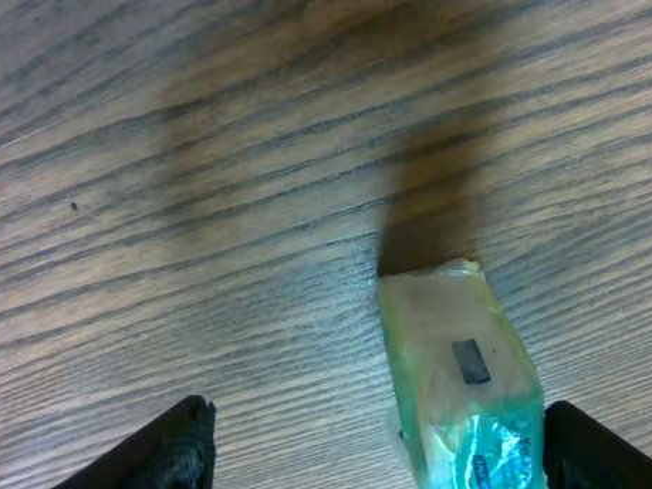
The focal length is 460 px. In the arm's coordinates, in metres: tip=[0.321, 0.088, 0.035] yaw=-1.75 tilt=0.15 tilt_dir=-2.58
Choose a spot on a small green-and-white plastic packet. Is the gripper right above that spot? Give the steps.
Small green-and-white plastic packet: pixel (469, 391)
Spot straight below the gripper: (376, 301)
Error right in the image ≈ 0.014 m
Error up in the image ≈ 0.013 m, ignoring height (the point only appears below the landing spot because of the viewpoint)
Image right, in the arm's axes = (cos(yaw), sin(yaw)) = (cos(-1.75), sin(-1.75)) = (-0.178, -0.984)
Image up, in the arm's axes = (-sin(yaw), cos(yaw)) = (0.984, -0.178)
Move = error right × image right + error up × image up = 0.014 × (-0.178, -0.984) + 0.013 × (0.984, -0.178) = (0.010, -0.016) m
Target = tip + move = (0.321, 0.088) + (0.010, -0.016) = (0.331, 0.072) m
Distance to move = √(0.010² + (-0.016)²) = 0.019 m
Lined up (within 0.02 m)? 0.019 < 0.02, so yes
